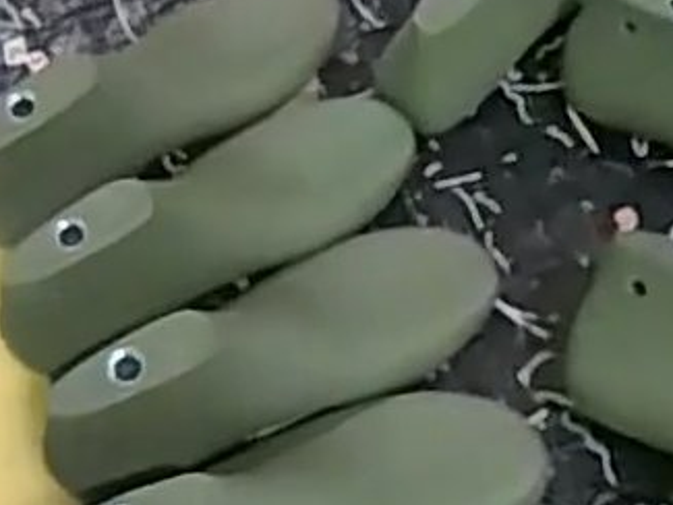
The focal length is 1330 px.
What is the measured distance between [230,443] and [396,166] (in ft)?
0.534

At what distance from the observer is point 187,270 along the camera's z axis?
1.879 ft

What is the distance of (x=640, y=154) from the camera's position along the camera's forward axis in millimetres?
670

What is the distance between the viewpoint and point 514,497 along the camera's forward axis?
552 millimetres

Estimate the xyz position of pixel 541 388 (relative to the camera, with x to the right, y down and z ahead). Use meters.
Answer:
(0.089, 0.060, 0.602)

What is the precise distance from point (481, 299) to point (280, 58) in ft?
0.519

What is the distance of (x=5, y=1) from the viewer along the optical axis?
27.34 inches

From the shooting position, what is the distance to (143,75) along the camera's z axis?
0.651 metres

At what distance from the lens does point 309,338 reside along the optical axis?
550 millimetres

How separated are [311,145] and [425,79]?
0.202ft

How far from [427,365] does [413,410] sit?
2.6 cm

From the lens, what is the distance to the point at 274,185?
606 mm

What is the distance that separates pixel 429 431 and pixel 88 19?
29.9 centimetres

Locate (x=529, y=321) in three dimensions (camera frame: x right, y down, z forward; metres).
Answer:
(0.086, 0.031, 0.617)

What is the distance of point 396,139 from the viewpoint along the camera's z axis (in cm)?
64.0

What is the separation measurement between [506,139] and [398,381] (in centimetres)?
15.6

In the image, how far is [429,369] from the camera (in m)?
0.586

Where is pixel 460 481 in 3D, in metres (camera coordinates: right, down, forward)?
(0.048, 0.090, 0.532)
